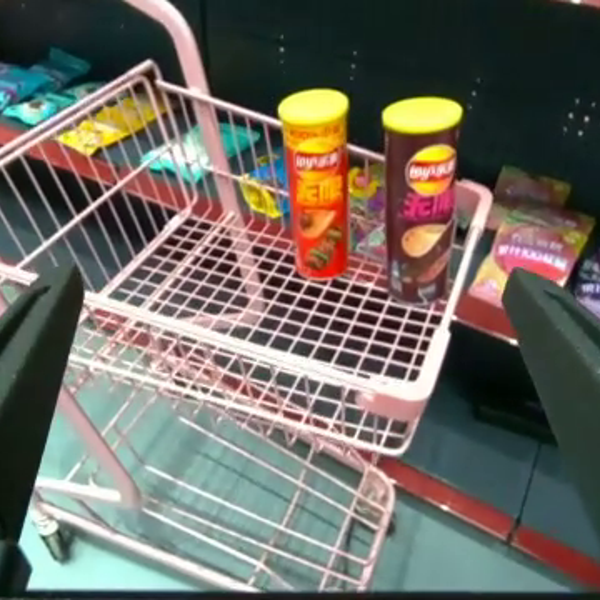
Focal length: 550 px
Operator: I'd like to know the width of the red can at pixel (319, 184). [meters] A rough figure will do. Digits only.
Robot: 0.06
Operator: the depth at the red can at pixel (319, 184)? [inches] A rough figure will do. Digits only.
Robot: 22
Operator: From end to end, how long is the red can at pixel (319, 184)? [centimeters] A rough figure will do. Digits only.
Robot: 21
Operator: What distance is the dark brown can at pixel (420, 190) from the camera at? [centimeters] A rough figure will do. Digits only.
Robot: 51
